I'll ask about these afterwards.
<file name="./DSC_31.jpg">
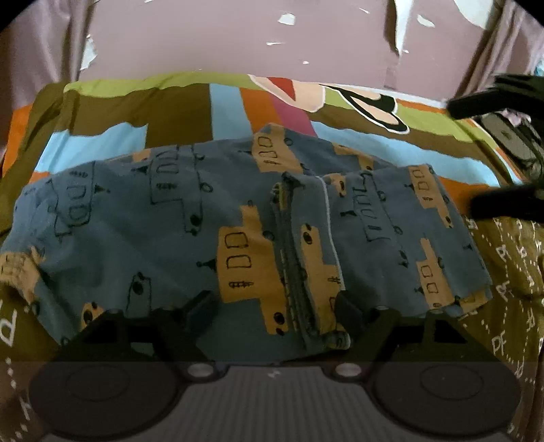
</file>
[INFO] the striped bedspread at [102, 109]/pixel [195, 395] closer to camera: pixel [195, 395]
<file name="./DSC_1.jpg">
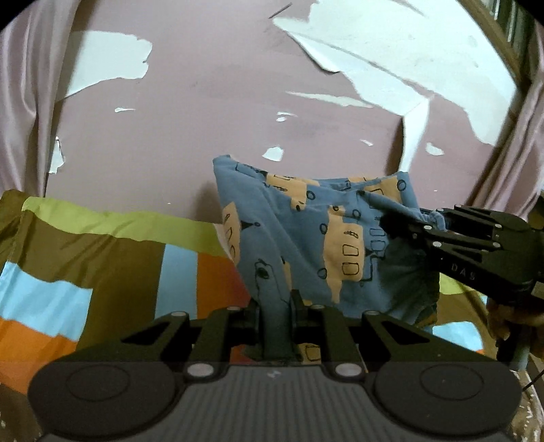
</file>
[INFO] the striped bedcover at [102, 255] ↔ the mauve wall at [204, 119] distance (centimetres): 21
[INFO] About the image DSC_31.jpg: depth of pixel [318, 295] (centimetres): 16
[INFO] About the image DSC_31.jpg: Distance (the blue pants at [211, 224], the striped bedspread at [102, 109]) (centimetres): 22
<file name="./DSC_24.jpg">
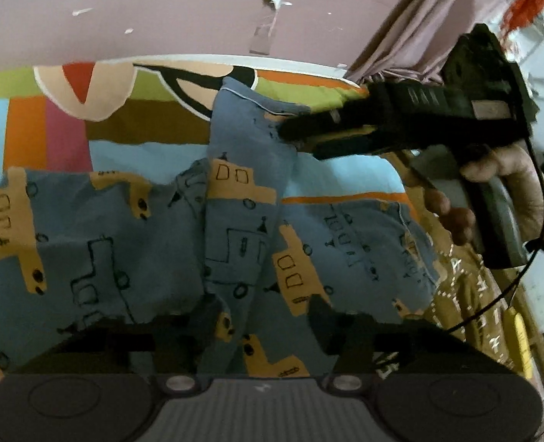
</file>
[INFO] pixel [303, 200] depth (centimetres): 29
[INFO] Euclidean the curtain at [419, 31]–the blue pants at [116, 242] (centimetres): 70
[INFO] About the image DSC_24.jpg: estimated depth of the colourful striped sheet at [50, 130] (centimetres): 19
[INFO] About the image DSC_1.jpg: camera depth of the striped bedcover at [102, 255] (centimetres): 23
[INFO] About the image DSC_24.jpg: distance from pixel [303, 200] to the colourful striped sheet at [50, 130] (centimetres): 26
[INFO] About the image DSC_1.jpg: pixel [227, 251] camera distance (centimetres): 31
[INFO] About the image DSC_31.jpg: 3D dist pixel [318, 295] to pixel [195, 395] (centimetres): 12
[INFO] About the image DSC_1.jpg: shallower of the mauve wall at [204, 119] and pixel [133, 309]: pixel [133, 309]
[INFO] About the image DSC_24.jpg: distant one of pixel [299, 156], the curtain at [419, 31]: curtain at [419, 31]
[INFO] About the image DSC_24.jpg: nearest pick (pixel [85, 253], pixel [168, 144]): pixel [85, 253]
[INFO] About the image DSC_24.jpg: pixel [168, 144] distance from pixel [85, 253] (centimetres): 14
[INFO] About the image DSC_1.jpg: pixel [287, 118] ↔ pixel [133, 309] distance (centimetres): 30
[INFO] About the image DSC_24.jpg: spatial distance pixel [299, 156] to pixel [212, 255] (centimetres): 19
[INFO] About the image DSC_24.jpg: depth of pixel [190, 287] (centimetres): 18
